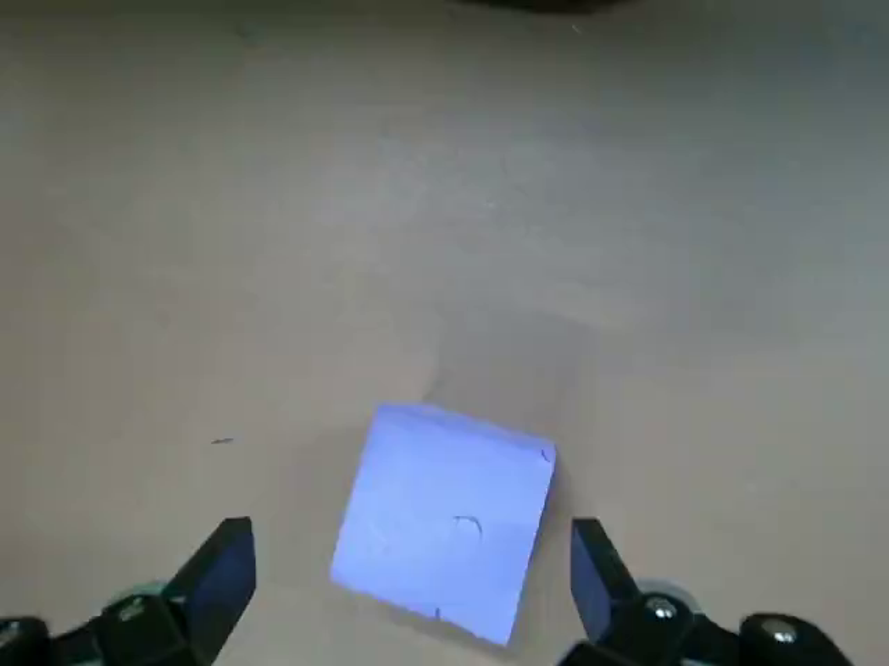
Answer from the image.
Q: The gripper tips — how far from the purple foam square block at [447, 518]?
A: Approximately 1.9 cm
